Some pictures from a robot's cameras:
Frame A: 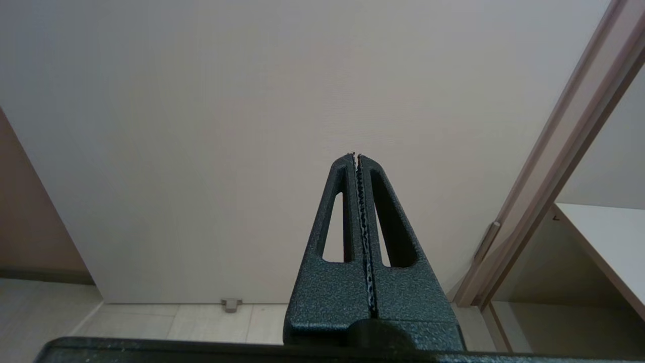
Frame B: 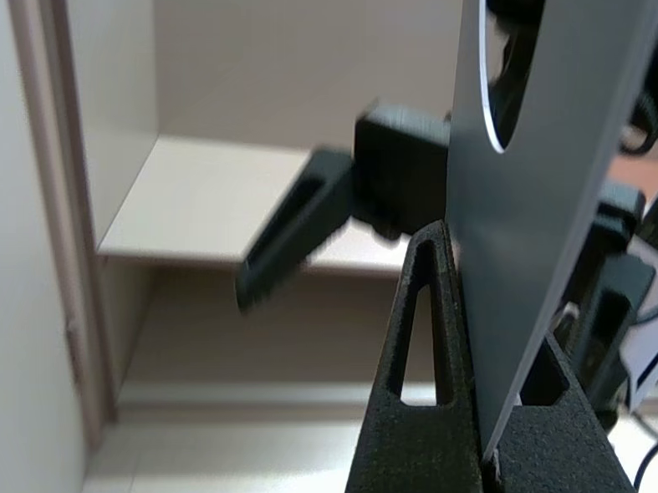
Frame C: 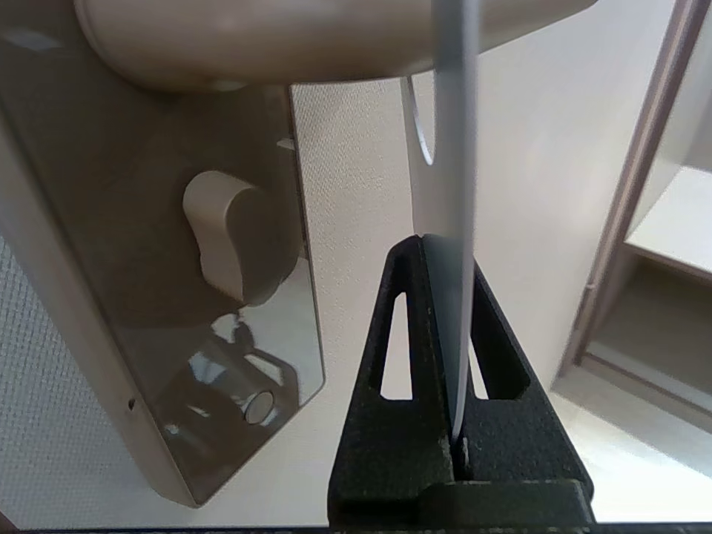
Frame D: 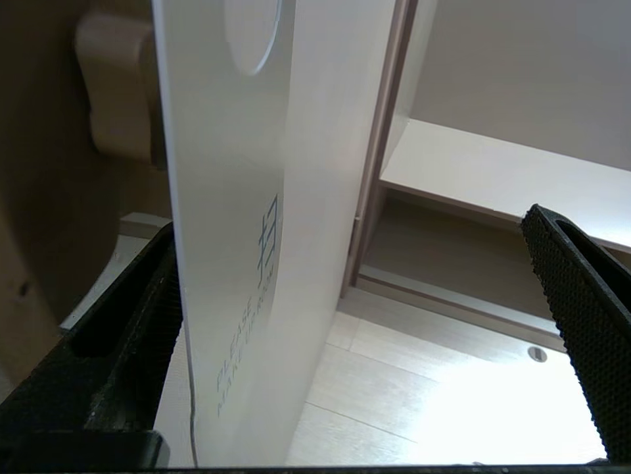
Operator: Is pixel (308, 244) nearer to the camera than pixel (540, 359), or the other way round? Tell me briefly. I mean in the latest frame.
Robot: Going with pixel (308, 244).
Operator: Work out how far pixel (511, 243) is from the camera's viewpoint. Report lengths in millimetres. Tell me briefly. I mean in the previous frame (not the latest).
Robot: Somewhere near 498 millimeters.
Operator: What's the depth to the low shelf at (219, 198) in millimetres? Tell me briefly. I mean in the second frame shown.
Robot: Somewhere near 1105 millimeters.
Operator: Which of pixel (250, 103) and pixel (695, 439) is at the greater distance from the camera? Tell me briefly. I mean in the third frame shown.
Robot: Pixel (695, 439) is further.
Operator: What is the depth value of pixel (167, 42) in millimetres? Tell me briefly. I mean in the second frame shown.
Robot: Close to 1210 millimeters.
